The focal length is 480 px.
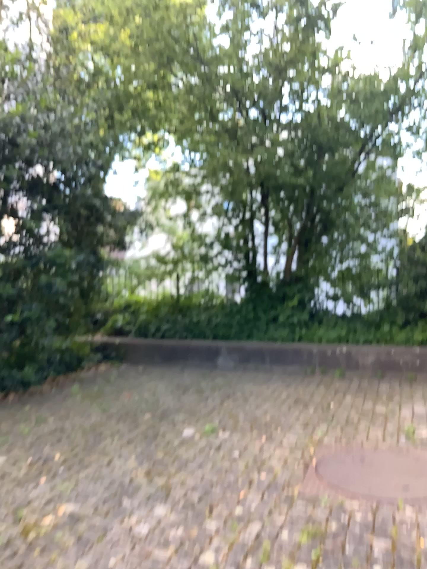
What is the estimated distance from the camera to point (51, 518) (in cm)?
245

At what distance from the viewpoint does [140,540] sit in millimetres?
2236

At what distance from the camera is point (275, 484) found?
2.83m

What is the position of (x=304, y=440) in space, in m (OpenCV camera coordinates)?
(0.69, 1.21, 3.56)

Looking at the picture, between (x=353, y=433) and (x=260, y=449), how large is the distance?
810mm

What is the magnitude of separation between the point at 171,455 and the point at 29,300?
2.20 metres

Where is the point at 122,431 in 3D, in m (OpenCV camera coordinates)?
(-0.70, 1.19, 3.72)

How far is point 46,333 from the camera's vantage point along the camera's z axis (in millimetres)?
4551

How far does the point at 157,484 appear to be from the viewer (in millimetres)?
2826

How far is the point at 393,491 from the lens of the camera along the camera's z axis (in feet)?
8.93

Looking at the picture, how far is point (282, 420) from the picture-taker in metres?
3.99

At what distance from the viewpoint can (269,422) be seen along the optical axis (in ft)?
12.9

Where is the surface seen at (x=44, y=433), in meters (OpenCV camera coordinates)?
(-1.29, 1.19, 3.66)

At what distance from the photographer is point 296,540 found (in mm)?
2223

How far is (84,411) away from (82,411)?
2 centimetres
